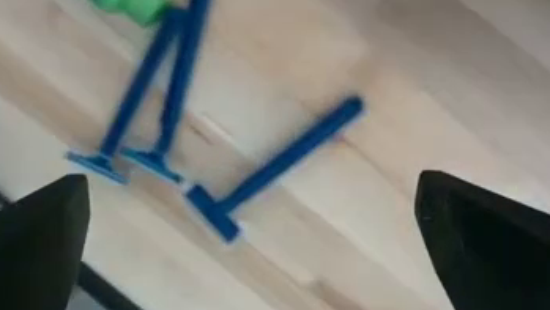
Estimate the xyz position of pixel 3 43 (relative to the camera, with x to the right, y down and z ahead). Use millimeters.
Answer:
(-167, -68, 295)

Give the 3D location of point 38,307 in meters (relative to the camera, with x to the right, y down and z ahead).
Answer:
(-0.038, 0.025, 0.080)

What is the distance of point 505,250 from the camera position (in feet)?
0.283

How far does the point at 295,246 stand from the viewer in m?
0.313

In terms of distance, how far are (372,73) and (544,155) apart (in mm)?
92

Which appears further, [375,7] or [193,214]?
[193,214]

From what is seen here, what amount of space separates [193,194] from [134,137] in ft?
0.162

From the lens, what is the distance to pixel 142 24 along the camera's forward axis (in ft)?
0.838

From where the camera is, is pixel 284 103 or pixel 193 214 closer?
pixel 284 103

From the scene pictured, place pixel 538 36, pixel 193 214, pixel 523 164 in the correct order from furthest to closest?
pixel 193 214
pixel 523 164
pixel 538 36

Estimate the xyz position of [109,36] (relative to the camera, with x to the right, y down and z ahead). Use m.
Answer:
(-0.095, -0.068, 0.282)

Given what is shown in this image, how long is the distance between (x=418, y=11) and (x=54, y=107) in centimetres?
21.7

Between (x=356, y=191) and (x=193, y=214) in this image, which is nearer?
(x=356, y=191)

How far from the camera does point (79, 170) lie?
0.319 meters

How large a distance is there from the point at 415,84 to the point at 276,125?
75 millimetres

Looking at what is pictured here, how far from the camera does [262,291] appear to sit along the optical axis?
12.99 inches

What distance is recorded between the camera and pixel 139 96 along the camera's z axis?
0.942 ft

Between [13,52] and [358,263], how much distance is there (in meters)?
0.243

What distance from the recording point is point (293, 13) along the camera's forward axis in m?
0.262

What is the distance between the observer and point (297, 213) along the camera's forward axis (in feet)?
0.999

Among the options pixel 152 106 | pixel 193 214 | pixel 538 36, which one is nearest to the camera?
pixel 538 36

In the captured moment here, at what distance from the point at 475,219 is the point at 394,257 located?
0.718ft

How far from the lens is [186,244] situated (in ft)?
1.071
